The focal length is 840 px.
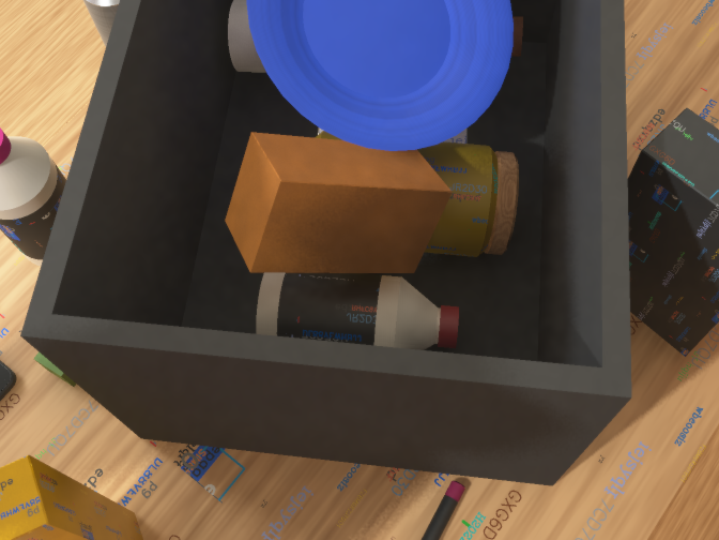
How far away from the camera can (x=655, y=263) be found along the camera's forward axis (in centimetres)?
57.2

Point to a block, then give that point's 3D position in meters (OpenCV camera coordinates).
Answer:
[333, 207], at (-0.016, -0.037, 0.501)

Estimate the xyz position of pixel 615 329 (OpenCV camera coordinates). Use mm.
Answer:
(123, 28, 407)

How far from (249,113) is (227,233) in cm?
11.9

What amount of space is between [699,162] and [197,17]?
36.7cm

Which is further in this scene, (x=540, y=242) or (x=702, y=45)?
(x=702, y=45)

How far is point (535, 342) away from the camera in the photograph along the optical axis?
634 mm

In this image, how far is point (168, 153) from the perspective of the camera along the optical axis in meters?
0.58

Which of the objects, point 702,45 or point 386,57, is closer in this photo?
point 386,57

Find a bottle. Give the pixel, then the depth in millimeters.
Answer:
(14, 185), 586 millimeters

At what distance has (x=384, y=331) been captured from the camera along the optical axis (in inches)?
22.77

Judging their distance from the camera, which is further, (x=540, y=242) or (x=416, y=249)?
(x=540, y=242)

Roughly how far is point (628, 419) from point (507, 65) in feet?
0.87

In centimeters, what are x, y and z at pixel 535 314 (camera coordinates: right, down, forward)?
(13.4, 3.4, 64.3)

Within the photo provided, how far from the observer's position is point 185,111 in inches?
24.24

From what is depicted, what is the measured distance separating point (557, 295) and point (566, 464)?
108 mm

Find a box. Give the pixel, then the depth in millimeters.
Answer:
[703,227], 506 millimeters

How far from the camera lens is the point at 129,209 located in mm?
520

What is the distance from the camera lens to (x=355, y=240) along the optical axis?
1.729 feet

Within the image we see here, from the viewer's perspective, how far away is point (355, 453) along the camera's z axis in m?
0.57
